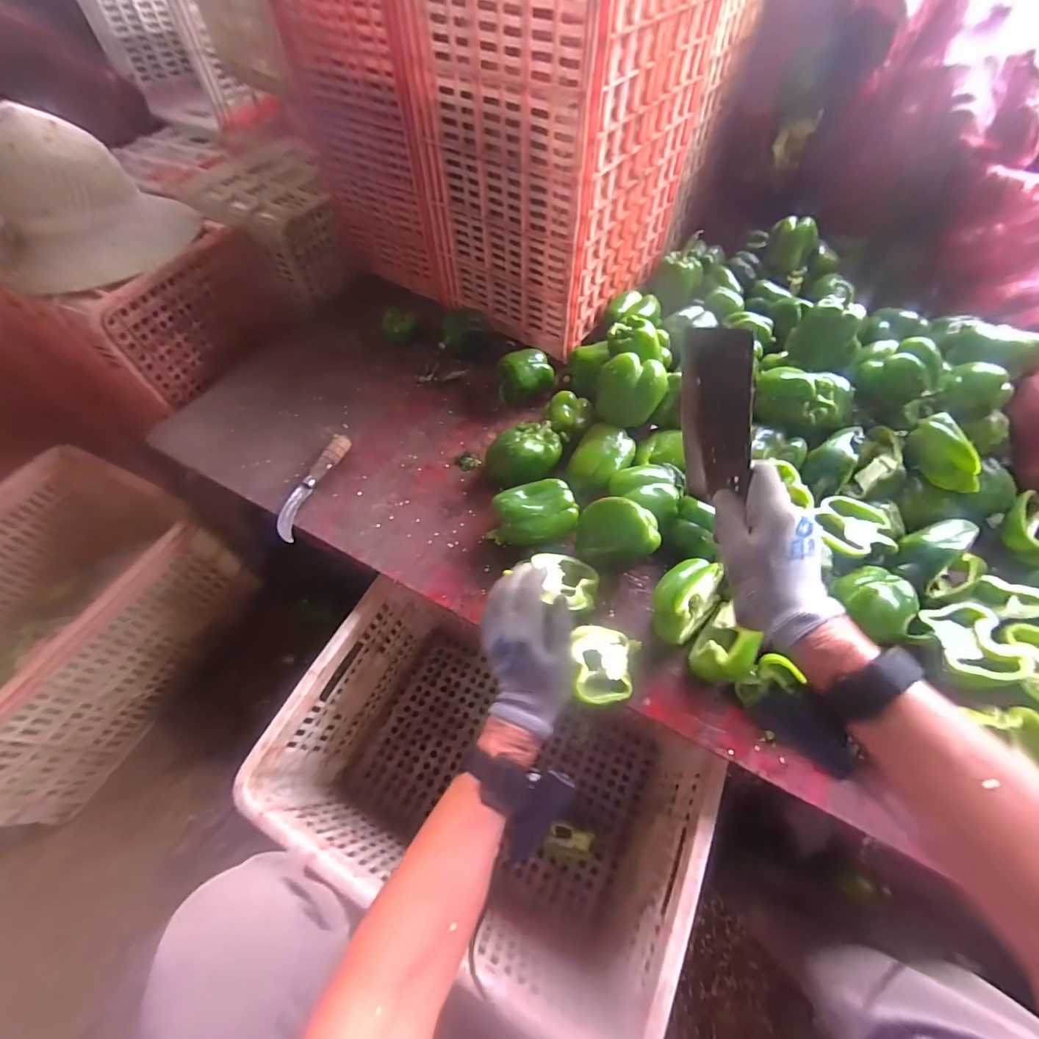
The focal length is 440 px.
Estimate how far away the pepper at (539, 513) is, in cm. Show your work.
Edge pixels: (492, 510), (579, 510)
Physical size across the view ≈ 12.0 cm
Size in the image = 579 - 492 = 87 px
Distance from the camera = focal length × physical size / size in the image = 440 × 12.0 / 87 = 60.7 cm
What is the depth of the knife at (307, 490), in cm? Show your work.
Edge pixels: (342, 435), (279, 538)
Physical size across the view ≈ 19.0 cm
Size in the image = √((342 - 279)² + (538 - 435)²) = 121 px
Distance from the camera = focal length × physical size / size in the image = 440 × 19.0 / 121 = 69.1 cm
